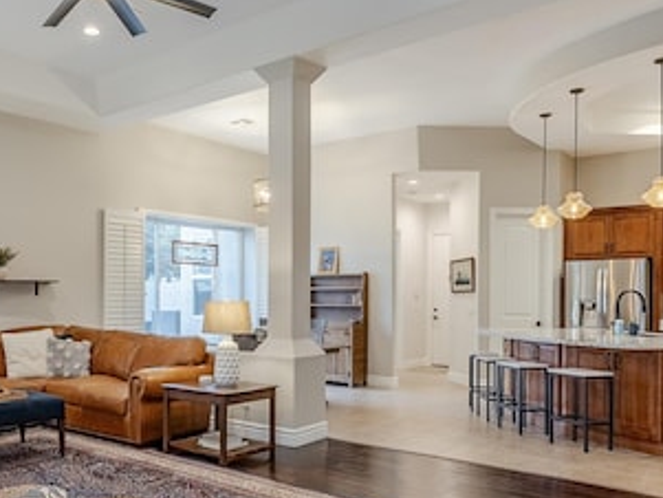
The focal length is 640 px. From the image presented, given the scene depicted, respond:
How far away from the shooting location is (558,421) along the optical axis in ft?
20.8

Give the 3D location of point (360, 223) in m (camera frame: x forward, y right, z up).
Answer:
(9.39, 0.34, 0.34)

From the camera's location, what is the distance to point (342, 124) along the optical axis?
883 centimetres

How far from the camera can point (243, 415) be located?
5.47 metres

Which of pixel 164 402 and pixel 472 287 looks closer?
pixel 164 402

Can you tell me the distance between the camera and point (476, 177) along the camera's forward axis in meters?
9.26

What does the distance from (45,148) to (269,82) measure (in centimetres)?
298

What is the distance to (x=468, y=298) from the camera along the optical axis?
9735 mm

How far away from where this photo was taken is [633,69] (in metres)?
6.15

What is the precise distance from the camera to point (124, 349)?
5980mm

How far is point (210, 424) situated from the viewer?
5499 mm

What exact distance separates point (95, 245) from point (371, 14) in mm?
4314

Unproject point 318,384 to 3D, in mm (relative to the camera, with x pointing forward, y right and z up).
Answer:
(5507, -143, -1178)

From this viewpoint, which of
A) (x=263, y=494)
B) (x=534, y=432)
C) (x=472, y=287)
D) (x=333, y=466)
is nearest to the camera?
(x=263, y=494)

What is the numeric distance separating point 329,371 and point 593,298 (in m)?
3.61

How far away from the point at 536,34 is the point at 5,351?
5.65m

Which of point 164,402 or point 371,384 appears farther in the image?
point 371,384

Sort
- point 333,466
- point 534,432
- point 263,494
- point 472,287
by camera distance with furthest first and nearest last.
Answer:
point 472,287 → point 534,432 → point 333,466 → point 263,494

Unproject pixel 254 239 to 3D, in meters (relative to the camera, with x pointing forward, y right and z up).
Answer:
(9.82, -1.24, 0.14)

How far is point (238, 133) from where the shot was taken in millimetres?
8736

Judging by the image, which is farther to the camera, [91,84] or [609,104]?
[609,104]

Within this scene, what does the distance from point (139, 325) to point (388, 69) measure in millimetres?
4177

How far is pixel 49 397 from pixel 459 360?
6.61 metres
